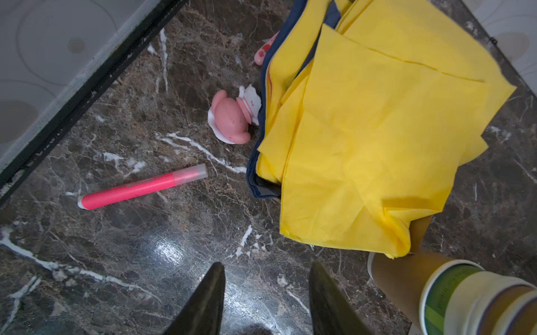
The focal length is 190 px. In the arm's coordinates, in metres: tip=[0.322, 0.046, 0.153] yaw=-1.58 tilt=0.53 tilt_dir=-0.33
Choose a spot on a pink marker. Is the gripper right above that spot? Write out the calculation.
Pink marker: at (142, 187)
Spot straight below the gripper: (245, 214)
Gap right in the picture ≈ -0.113 m
Gap up in the picture ≈ 0.035 m
Picture right, in the arm's axes = (cos(yaw), sin(yaw)) = (cos(-1.58), sin(-1.58)) = (-0.009, -1.000)
Picture up, in the arm's axes = (-sin(yaw), cos(yaw)) = (1.000, -0.009)
Move = gap right * picture right + gap up * picture up = -0.113 * (-0.009, -1.000) + 0.035 * (1.000, -0.009) = (0.036, 0.113) m
Target = tip + move = (0.322, 0.046) + (0.036, 0.113) = (0.358, 0.159) m
Distance to move = sqrt(0.036^2 + 0.113^2) = 0.119 m
Lined up (within 0.02 m)? 0.119 >= 0.02, so no
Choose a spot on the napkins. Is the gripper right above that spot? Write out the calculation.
Napkins: at (378, 130)
Spot straight below the gripper: (245, 214)
Gap right in the picture ≈ 0.140 m
Gap up in the picture ≈ 0.091 m
Picture right, in the arm's axes = (cos(yaw), sin(yaw)) = (cos(-1.58), sin(-1.58)) = (-0.009, -1.000)
Picture up, in the arm's axes = (-sin(yaw), cos(yaw)) = (1.000, -0.009)
Move = gap right * picture right + gap up * picture up = 0.140 * (-0.009, -1.000) + 0.091 * (1.000, -0.009) = (0.090, -0.141) m
Target = tip + move = (0.322, 0.046) + (0.090, -0.141) = (0.412, -0.095) m
Distance to move = sqrt(0.090^2 + (-0.141)^2) = 0.167 m
Lined up (within 0.02 m)? 0.167 >= 0.02, so no
